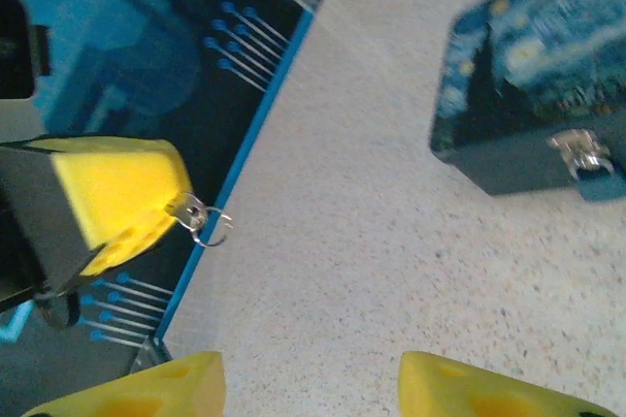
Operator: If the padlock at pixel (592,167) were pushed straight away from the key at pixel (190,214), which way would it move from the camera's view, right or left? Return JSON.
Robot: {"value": "right"}
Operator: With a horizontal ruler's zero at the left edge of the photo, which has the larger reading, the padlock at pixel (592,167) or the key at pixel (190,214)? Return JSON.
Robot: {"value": "the padlock"}
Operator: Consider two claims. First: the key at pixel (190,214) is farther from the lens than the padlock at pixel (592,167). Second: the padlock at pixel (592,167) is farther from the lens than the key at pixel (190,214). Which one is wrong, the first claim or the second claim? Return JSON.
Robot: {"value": "the first claim"}
